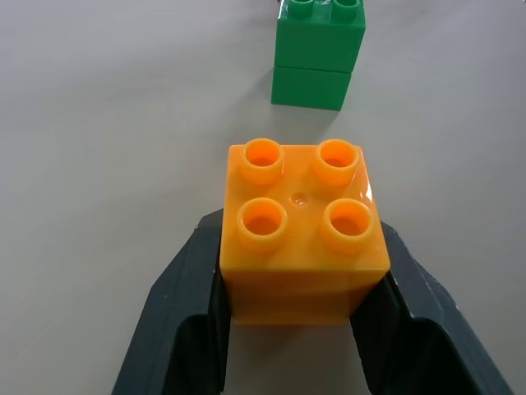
**Question:** How wide is the green cube near (297, 86) from the gripper's point of view?
**Answer:** Roughly 0.015 m

**Question:** depth of the green cube near (297, 86)
**Answer:** Roughly 0.130 m

**Question:** Length of the green cube near (297, 86) (longest side)?
**Answer:** Roughly 0.029 m

